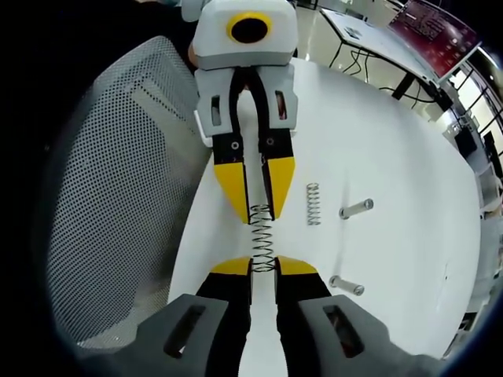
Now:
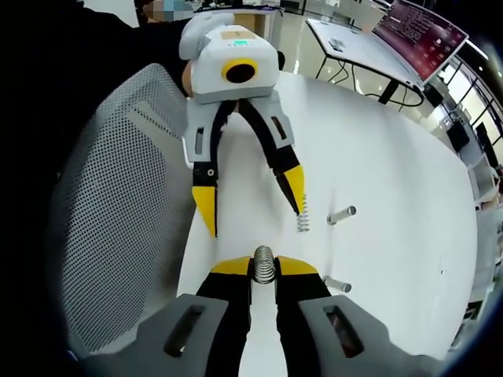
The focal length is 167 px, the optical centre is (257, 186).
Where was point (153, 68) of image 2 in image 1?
[158, 41]
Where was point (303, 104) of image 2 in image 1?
[316, 91]
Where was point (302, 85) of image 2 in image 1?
[315, 72]
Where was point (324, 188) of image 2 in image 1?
[338, 178]
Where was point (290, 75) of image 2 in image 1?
[303, 61]
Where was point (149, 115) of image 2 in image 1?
[150, 89]
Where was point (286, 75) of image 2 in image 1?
[299, 61]
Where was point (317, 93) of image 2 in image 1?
[331, 82]
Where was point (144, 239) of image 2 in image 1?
[137, 225]
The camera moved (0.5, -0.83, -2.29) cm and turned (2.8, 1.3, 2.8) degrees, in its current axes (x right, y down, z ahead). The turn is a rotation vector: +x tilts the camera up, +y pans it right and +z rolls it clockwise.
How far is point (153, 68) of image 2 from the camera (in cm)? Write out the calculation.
Same point in image 1: (158, 41)
Lens distortion: too large to triangulate
Estimated depth: about 13.0 cm
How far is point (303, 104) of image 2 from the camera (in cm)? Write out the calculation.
Same point in image 1: (316, 91)
Lens distortion: too large to triangulate
Estimated depth: about 31.7 cm
